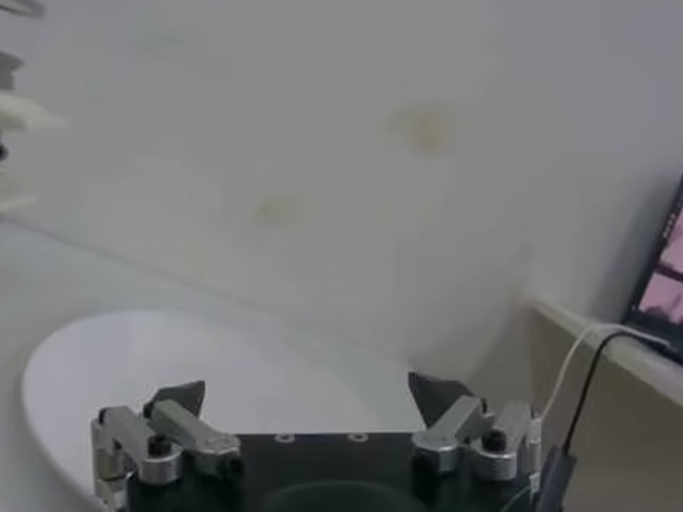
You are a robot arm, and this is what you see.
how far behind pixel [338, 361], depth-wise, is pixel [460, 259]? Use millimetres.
113 mm

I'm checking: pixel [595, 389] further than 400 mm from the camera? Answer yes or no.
yes

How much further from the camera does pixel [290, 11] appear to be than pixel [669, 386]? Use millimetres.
145 mm

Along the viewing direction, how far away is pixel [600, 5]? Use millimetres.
713 mm

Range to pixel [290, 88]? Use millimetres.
677 mm

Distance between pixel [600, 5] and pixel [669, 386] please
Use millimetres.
497 mm

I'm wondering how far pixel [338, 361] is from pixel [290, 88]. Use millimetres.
363 mm

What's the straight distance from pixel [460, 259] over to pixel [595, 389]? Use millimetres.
280 mm

